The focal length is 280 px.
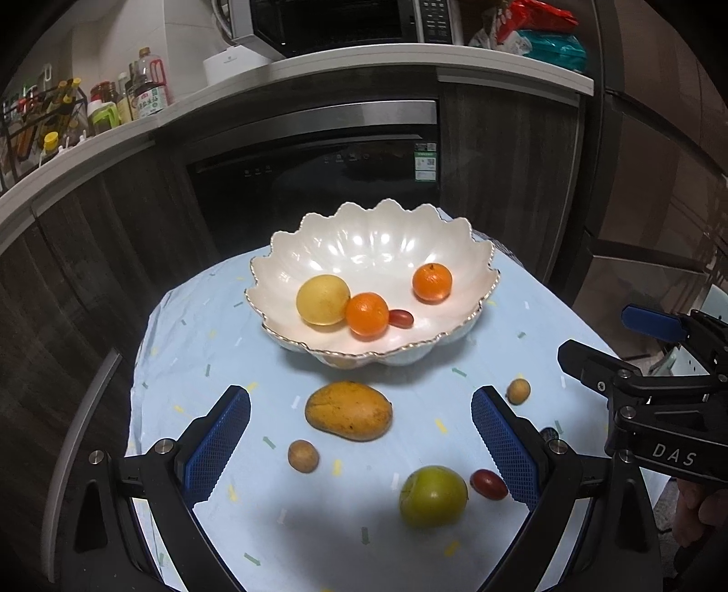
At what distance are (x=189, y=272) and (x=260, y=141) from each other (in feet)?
1.270

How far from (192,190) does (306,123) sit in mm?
346

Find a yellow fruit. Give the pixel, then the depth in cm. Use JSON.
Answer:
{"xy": [323, 299], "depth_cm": 28.2}

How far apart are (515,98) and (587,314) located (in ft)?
1.804

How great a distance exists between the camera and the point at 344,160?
51.5 cm

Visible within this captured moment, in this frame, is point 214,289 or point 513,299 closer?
point 513,299

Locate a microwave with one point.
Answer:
[341,23]

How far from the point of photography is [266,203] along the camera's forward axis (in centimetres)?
59.9

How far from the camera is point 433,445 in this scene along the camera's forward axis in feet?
0.694

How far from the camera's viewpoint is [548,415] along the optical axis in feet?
0.677

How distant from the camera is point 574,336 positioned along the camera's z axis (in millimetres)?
260

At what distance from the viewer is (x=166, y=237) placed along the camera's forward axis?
549 mm

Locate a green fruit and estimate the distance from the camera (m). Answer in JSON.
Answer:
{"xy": [433, 497], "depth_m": 0.145}

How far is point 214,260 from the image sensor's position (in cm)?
72.0

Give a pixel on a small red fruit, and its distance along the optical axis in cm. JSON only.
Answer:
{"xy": [401, 317], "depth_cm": 29.8}

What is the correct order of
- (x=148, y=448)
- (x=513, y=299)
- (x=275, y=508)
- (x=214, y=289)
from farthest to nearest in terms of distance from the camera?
(x=214, y=289) > (x=513, y=299) > (x=148, y=448) > (x=275, y=508)

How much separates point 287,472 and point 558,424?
24.7cm

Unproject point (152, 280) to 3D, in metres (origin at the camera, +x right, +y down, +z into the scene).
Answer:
(-0.481, -0.068, 0.516)

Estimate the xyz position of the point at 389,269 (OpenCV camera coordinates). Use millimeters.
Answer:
(40, -56, 383)

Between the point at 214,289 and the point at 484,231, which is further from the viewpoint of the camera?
the point at 484,231

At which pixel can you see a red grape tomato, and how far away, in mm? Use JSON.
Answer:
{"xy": [488, 484], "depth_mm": 165}

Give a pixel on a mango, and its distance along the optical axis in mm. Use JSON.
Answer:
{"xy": [348, 411], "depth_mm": 212}

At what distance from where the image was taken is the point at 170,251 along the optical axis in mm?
570
